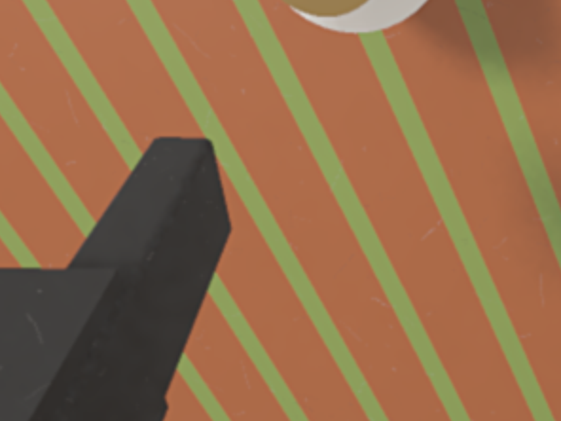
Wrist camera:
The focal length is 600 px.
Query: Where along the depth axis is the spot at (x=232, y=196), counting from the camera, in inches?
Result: The camera is 13 in from the spot at (x=232, y=196).
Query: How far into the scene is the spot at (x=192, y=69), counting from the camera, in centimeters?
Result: Somewhere near 30 cm.
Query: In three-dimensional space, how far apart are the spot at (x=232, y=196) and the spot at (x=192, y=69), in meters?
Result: Looks like 0.07 m.
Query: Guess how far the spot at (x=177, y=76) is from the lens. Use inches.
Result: 12 in from the camera.
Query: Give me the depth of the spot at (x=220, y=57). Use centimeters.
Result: Approximately 29 cm.
